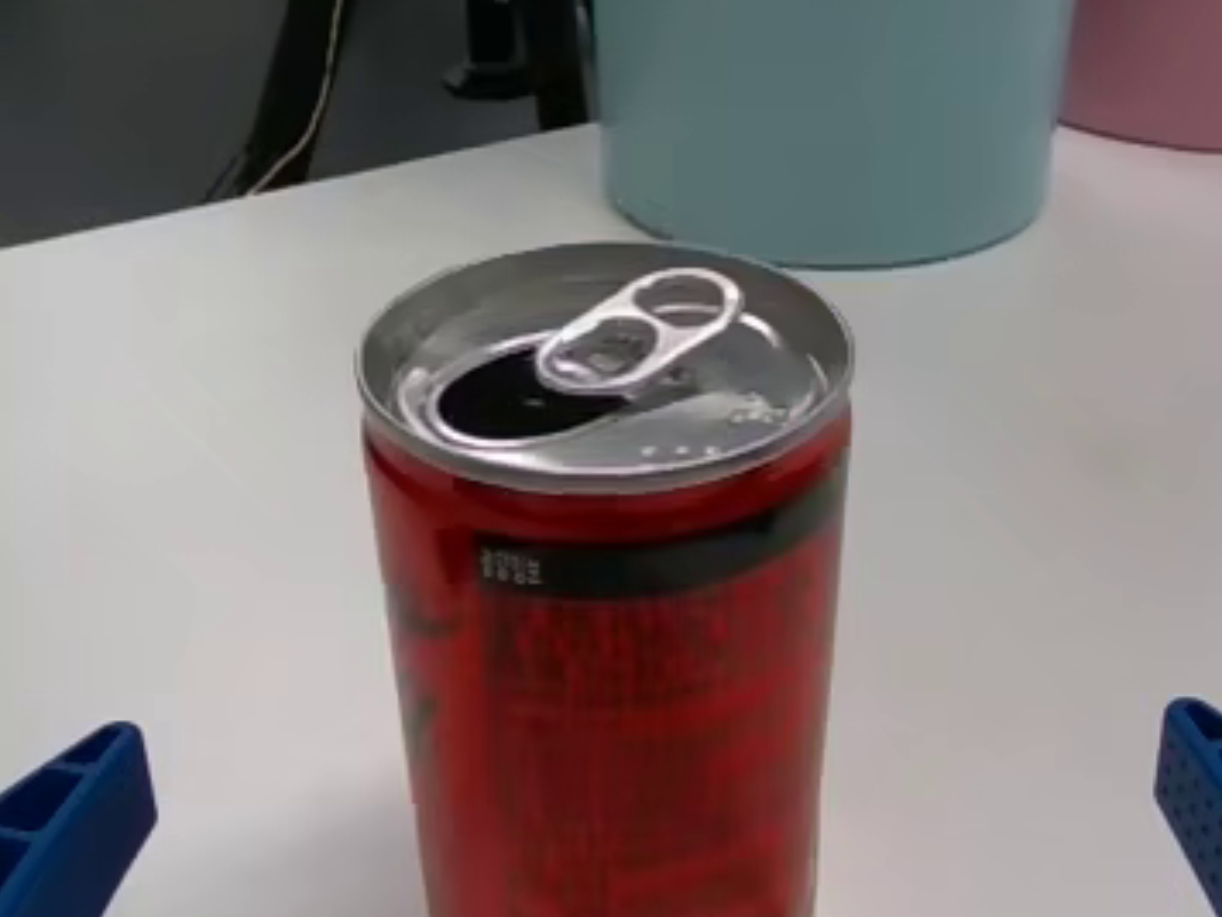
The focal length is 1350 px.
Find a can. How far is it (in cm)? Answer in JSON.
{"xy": [605, 544], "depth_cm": 12.5}
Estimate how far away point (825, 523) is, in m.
0.139
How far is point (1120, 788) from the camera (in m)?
0.221
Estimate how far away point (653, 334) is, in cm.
14.8
